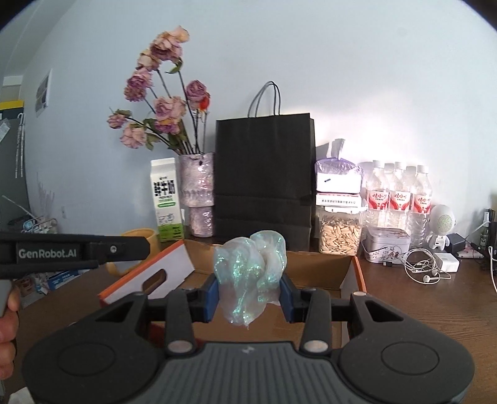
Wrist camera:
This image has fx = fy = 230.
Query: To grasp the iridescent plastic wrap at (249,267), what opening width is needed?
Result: 3.6 centimeters.
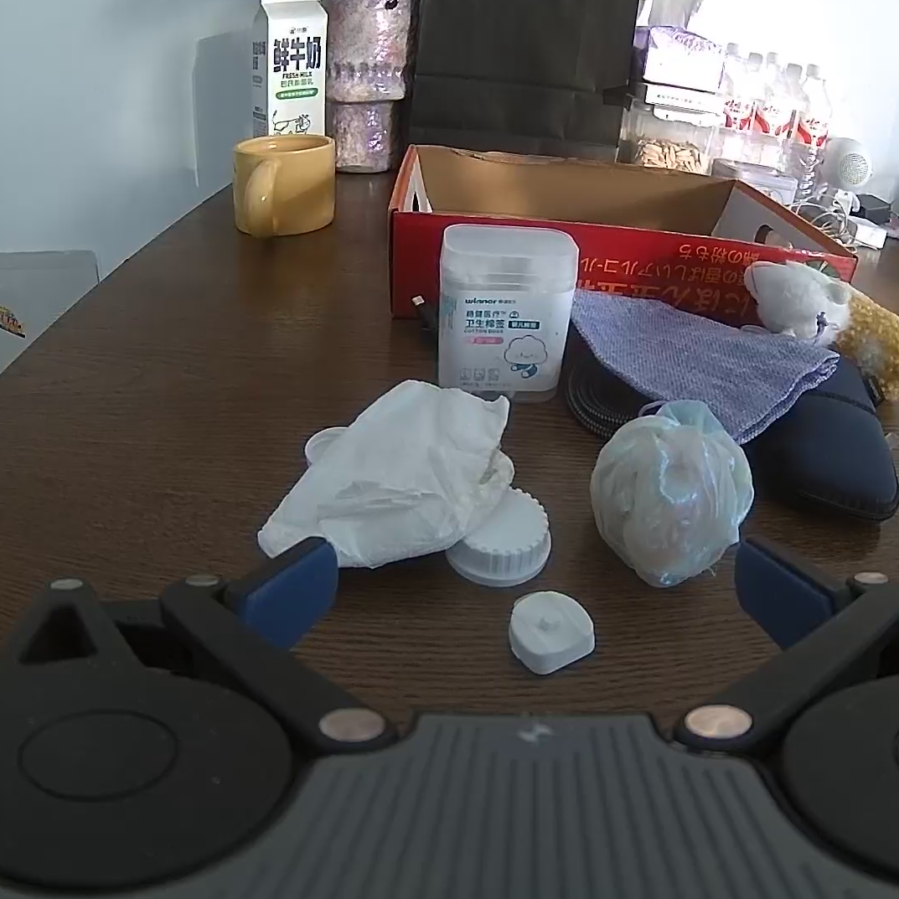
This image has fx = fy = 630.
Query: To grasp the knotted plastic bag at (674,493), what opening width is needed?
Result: 6.0 centimeters.
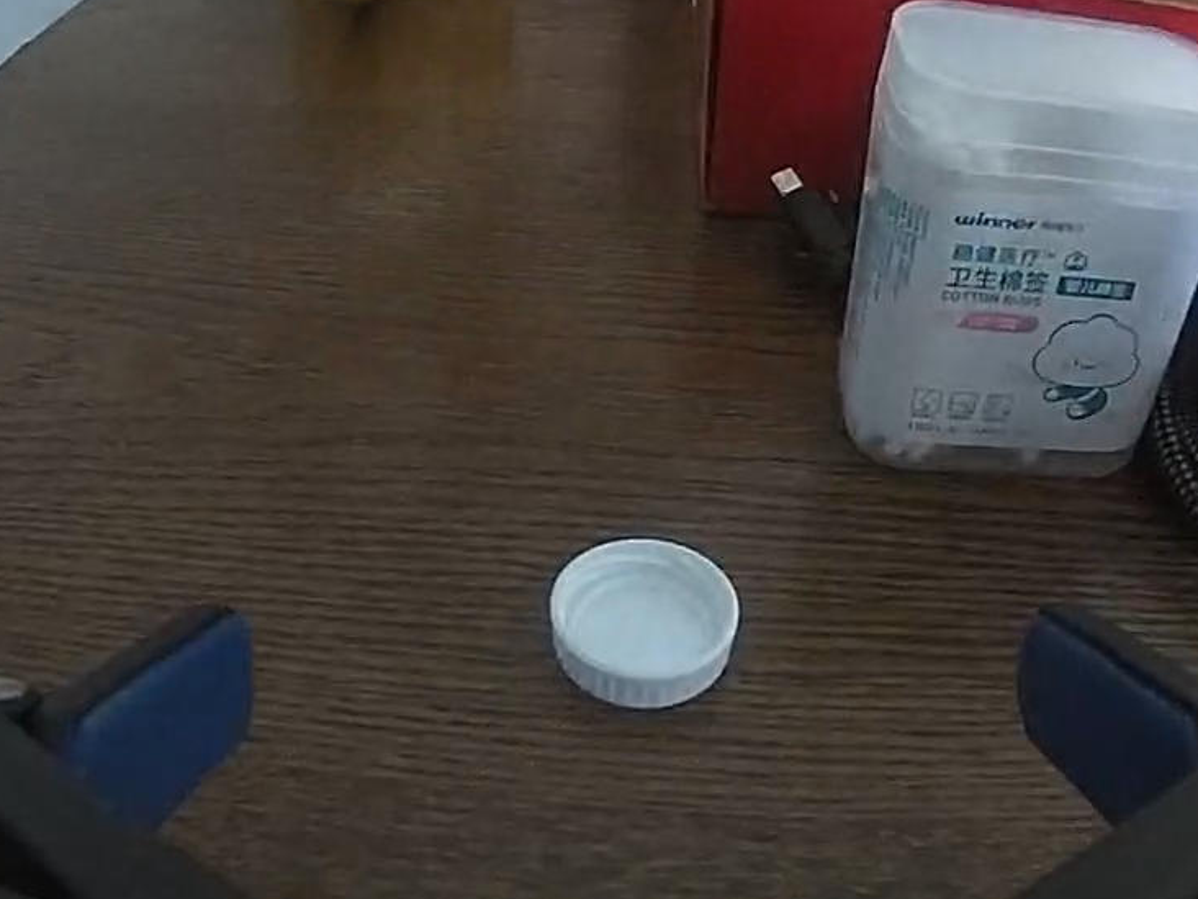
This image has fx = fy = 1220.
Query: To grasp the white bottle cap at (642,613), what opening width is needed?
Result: 3.0 centimeters.
